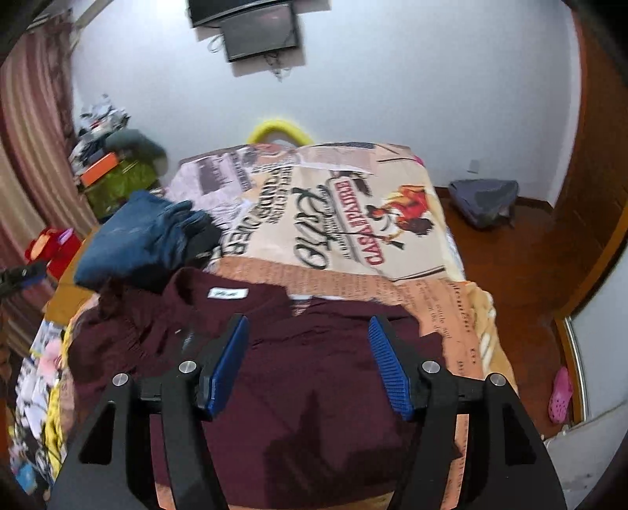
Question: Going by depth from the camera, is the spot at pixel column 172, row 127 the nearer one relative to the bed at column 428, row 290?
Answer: No.

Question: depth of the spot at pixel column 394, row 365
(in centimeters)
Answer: About 7.7 centimeters.

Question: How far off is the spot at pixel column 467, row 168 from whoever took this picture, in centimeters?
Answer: About 121.6 centimeters.

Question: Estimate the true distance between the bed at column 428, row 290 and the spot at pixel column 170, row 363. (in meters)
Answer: About 0.386 meters.

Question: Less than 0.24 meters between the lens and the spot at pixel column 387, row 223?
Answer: No.

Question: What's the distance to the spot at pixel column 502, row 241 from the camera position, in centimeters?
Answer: About 103.2 centimeters.

